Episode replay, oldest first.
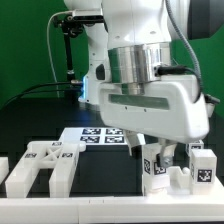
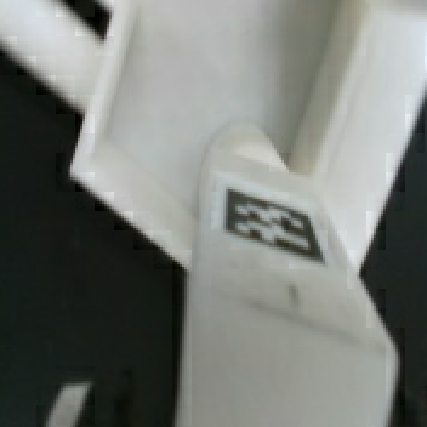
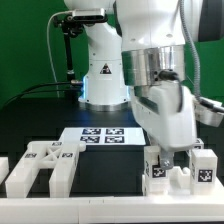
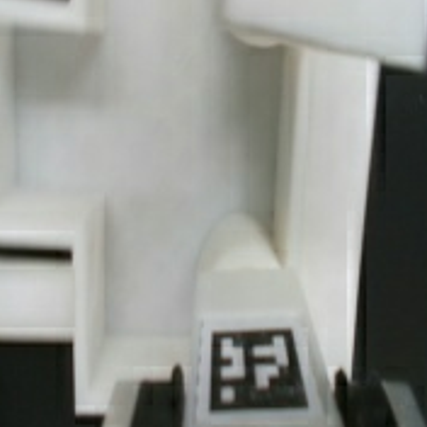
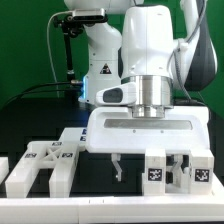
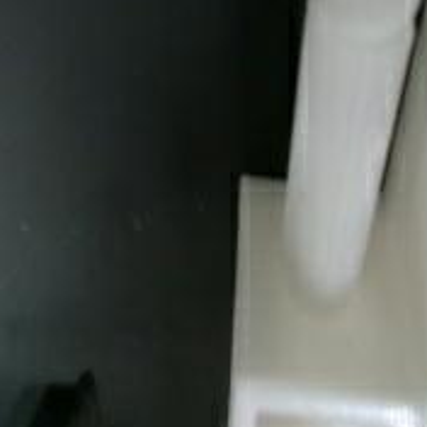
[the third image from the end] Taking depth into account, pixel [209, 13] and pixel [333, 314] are 7.3cm apart.
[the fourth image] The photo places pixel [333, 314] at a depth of 12.6cm.
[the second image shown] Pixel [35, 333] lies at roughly 15.3cm from the camera.
